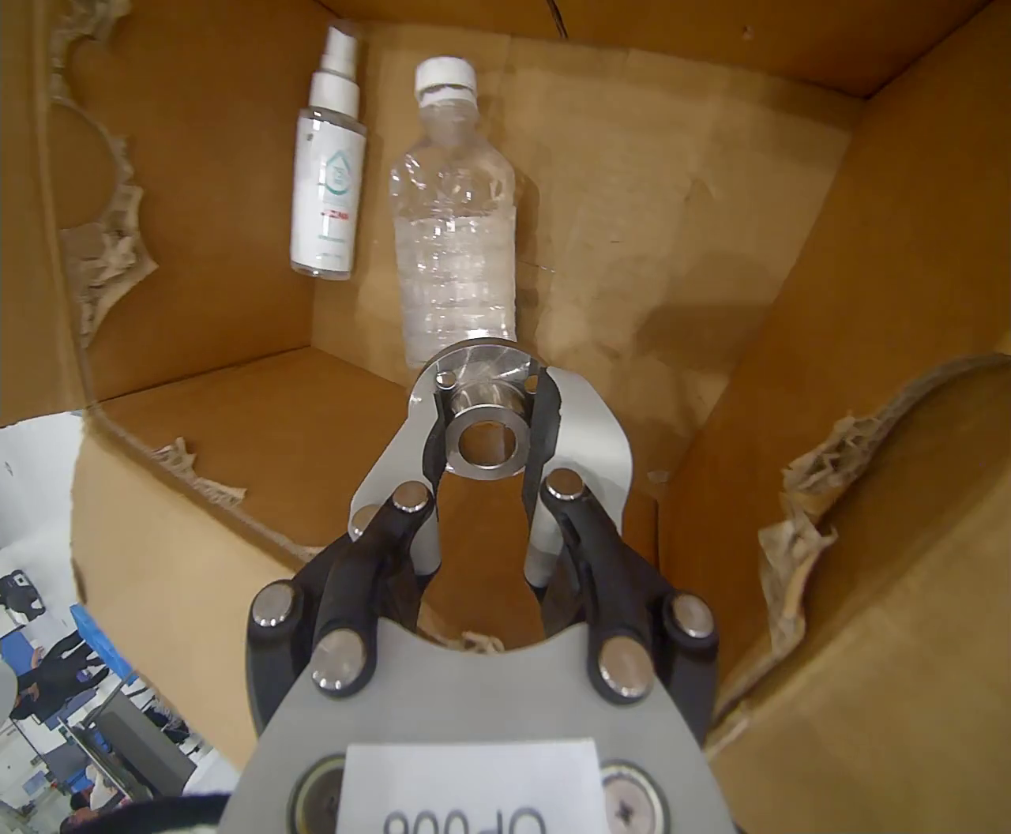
If the white spray bottle at pixel (328,197) started tipping sideways toward the silver metal flanged bushing, which side of the white spray bottle at pixel (328,197), left or right as the camera sees it, would need a brace? right
If the image is read out row by row starting from the top, is the silver metal flanged bushing reached before the white spray bottle at pixel (328,197)? no
Between the silver metal flanged bushing and the white spray bottle at pixel (328,197), which has the smaller pixel column number, counting from the image's left edge: the white spray bottle at pixel (328,197) or the silver metal flanged bushing? the white spray bottle
Using screen coordinates where y increases downward, is the dy needed to move a cursor from the silver metal flanged bushing to the white spray bottle at pixel (328,197) positive or negative? negative
Would an on-camera flash light the white spray bottle at pixel (328,197) less strongly than the silver metal flanged bushing? yes
